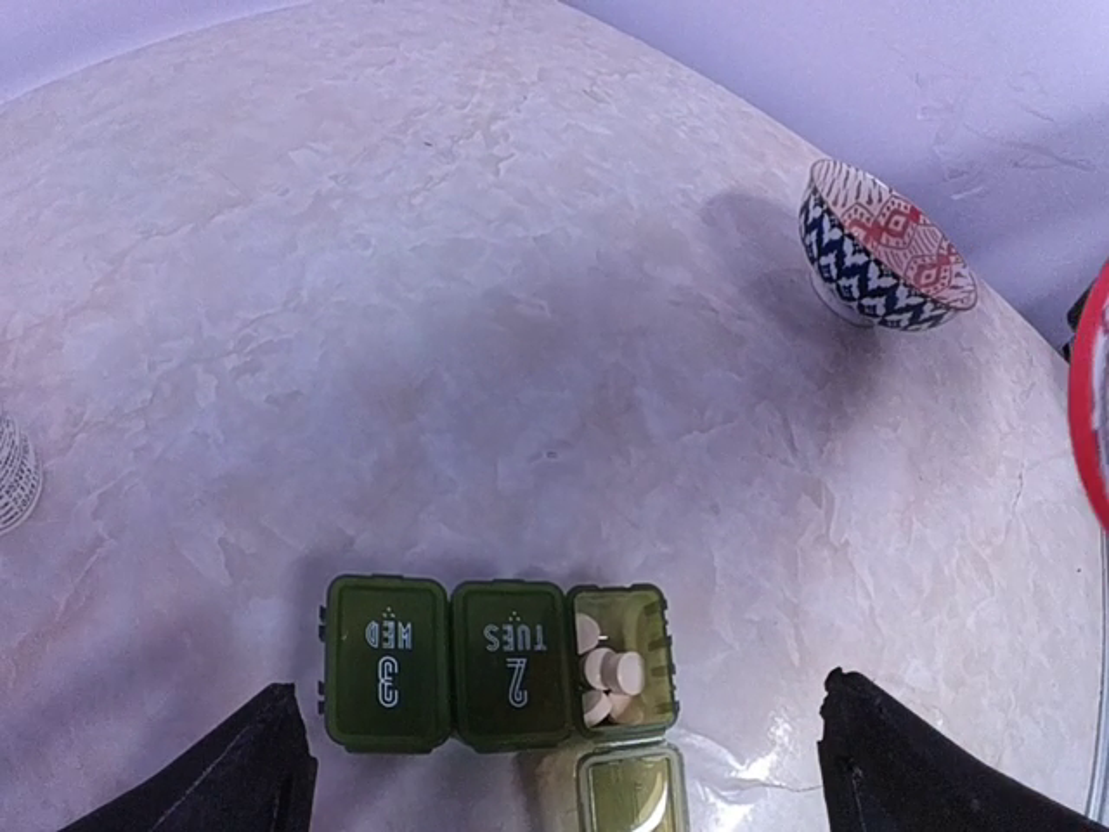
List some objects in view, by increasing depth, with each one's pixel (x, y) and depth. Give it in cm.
green pill organizer: [409, 664], 12.8 cm
white pill: [596, 706], 13.9 cm
white pill: [591, 664], 14.4 cm
white pill: [621, 673], 14.5 cm
white pill: [588, 631], 14.8 cm
patterned bowl: [874, 257], 25.2 cm

